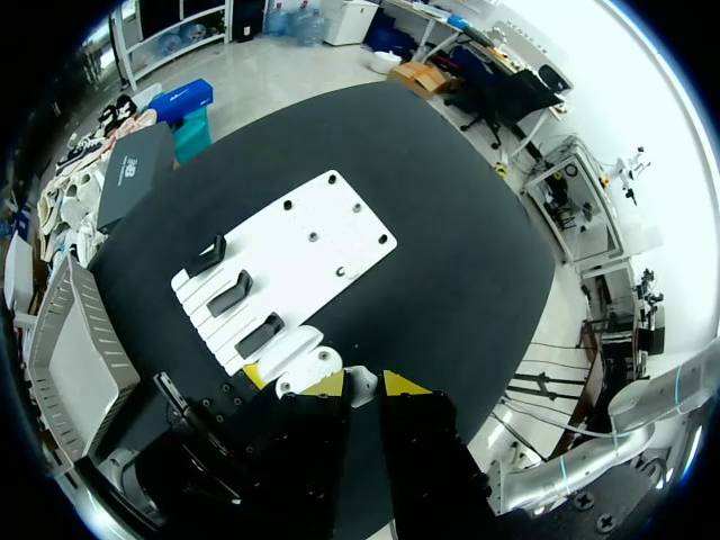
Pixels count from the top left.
- Estimate depth: the open case seen at (295, 350). Measure in mm. A rough figure will do.
- roughly 135 mm
- How much distance separates the camera from the surface at (509, 353) (mm)? A rough figure will do.
- roughly 393 mm
- Give the depth of the surface at (200, 248) relative to the camera. Measure in mm. A rough figure will do.
- roughly 274 mm
- what's the gap in depth from the surface at (207, 410) to the surface at (565, 293)
Measure in mm. A rough figure will do.
- roughly 1624 mm
- The surface at (453, 273) vs the surface at (547, 414), which is nearer the lens?
- the surface at (453, 273)
- If I'm looking through this camera, how far away is the surface at (387, 367) (mm)? A rough figure will do.
- roughly 320 mm
- What distance separates the surface at (547, 414) from the surface at (565, 293) (mm)? A rough figure will do.
- roughly 1200 mm
